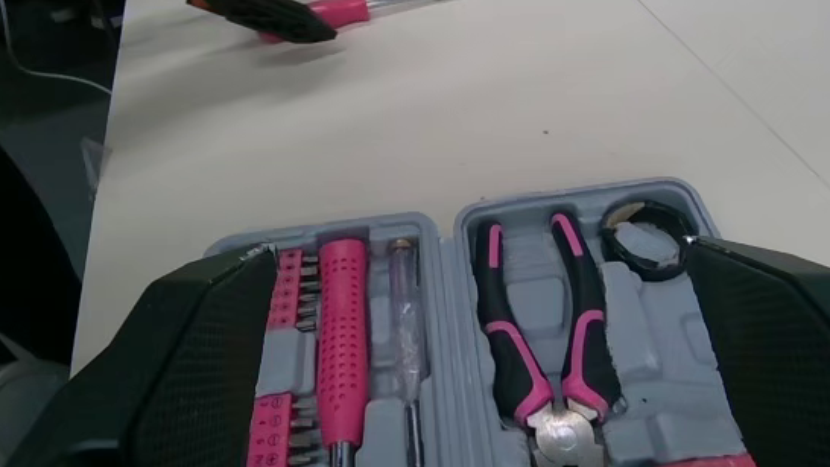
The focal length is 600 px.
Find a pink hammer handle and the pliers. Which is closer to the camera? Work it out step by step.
Pink hammer handle: pixel (344, 260), depth: about 29.9 cm
Pliers: pixel (566, 451), depth: about 23.1 cm
Comparison: 23.1 < 29.9
Answer: pliers
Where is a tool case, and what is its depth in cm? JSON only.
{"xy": [800, 352], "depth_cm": 7.0}
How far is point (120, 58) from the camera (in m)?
0.489
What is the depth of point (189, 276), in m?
0.076
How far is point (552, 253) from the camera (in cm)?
30.1
